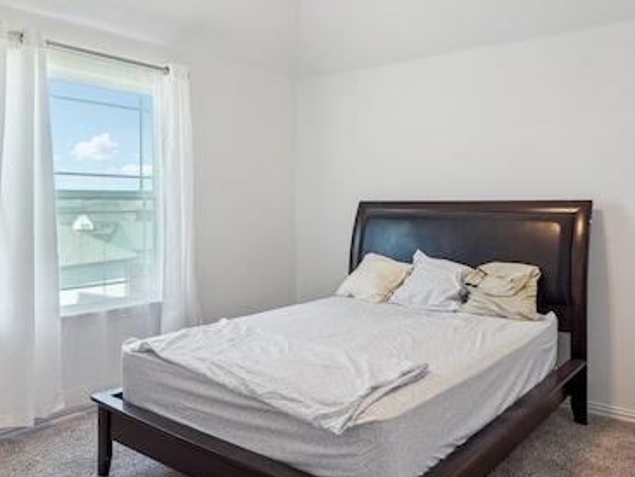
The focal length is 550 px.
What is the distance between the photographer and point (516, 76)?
12.3ft

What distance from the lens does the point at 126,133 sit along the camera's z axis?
3.83 metres

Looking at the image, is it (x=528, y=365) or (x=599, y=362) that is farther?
(x=599, y=362)

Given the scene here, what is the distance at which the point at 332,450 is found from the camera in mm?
1929

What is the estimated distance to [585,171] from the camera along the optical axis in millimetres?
3518

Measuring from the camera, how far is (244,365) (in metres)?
2.35

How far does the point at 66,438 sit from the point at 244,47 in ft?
9.87

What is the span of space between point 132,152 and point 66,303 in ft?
3.57

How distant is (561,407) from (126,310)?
2979mm

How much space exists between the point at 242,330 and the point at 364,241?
1768 mm

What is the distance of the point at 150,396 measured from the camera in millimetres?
2606

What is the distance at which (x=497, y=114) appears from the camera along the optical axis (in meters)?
3.86

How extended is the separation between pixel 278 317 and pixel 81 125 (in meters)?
1.79

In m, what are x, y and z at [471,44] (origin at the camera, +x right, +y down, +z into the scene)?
(1.13, -1.42, 3.90)

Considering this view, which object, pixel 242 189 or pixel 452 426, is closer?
pixel 452 426

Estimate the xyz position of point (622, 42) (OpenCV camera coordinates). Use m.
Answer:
(1.91, -1.23, 3.33)

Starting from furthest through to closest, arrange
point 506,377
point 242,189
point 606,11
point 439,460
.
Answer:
point 242,189
point 606,11
point 506,377
point 439,460

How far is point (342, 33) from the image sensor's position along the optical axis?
170 inches

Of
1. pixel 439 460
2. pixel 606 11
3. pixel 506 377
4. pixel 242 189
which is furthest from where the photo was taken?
pixel 242 189

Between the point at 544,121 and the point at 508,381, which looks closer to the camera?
the point at 508,381

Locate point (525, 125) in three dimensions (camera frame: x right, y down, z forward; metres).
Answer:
(1.44, -0.79, 3.74)

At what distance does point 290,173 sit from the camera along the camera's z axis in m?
5.11

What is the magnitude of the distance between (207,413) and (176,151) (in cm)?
216
